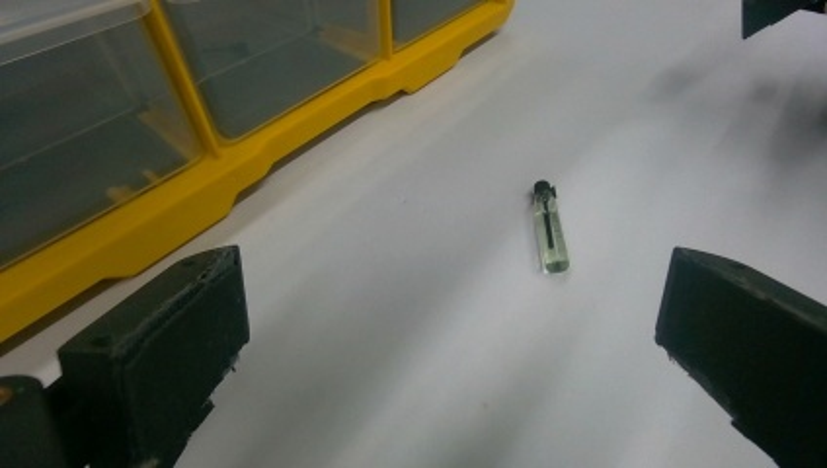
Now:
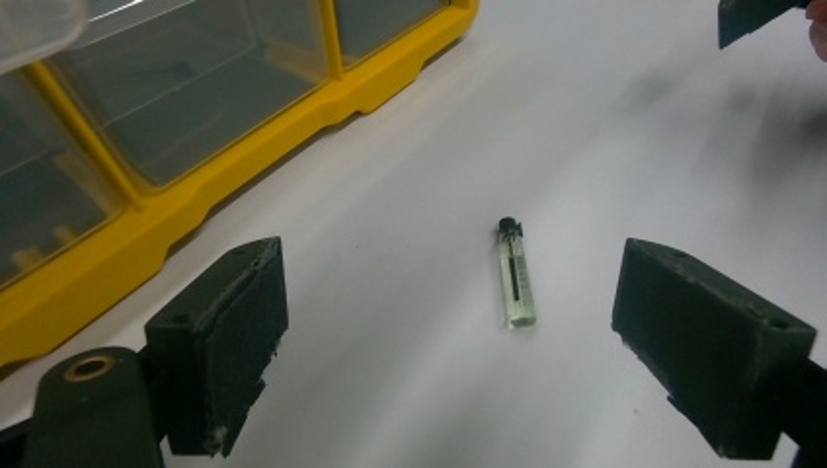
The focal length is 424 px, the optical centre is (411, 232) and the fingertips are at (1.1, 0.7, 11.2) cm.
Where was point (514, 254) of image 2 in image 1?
[549, 211]
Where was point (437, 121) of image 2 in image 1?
[475, 102]
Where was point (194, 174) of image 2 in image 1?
[263, 130]
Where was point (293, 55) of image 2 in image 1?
[346, 37]
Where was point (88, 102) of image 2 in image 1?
[190, 60]
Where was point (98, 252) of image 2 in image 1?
[179, 191]
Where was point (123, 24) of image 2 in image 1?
out of view
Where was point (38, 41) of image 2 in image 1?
out of view
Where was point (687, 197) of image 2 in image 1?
[710, 176]
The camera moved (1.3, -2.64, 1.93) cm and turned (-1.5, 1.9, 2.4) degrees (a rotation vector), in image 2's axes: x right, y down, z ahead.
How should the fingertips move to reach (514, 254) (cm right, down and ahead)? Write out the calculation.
In image 1: (549, 211)
Lens distortion: small
Without the rotation = (549, 211) rotated by (1.5, -1.9, -2.4) degrees = (533, 195)
Shift in y = 195 - 254 = -59 px
Pixels from centre = 195 - 232 = -37 px
Depth = (focal length × move down - pixels from centre × move ahead) / shift = (424 × (-2.64) - (-37) × 1.93) / (-59) = (-1119.36 - (-71.41)) / (-59) = -1047.95 / (-59) = 17.8 cm
Right of the camera = (x - centre x) × depth / focal length = (514 - 411) × 17.8 / 424 = 4.3 cm
Down from the camera = (y - centre y) × depth / focal length = (254 - 232) × 17.8 / 424 = 0.9 cm
From the fingertips = (right, down, depth) - fingertips = (4.3, 0.9, 17.8) - (1.1, 0.7, 11.2) = (3.2, 0.2, 6.6) cm
Between the fingers? no
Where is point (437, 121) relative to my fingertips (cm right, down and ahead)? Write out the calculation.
In image 1: (475, 102)
Lens distortion: small
Without the rotation = (475, 102) rotated by (1.5, -1.9, -2.4) degrees = (455, 88)
Shift in y = 88 - 121 = -33 px
Pixels from centre = 88 - 232 = -144 px
Depth = (focal length × move down - pixels from centre × move ahead) / shift = (424 × (-2.64) - (-144) × 1.93) / (-33) = (-1119.36 - (-277.92)) / (-33) = -841.44 / (-33) = 25.5 cm
Right of the camera = (x - centre x) × depth / focal length = (437 - 411) × 25.5 / 424 = 1.6 cm
Down from the camera = (y - centre y) × depth / focal length = (121 - 232) × 25.5 / 424 = -6.7 cm
From the fingertips = (right, down, depth) - fingertips = (1.6, -6.7, 25.5) - (1.1, 0.7, 11.2) = (0.5, -7.4, 14.3) cm
Between the fingers? no
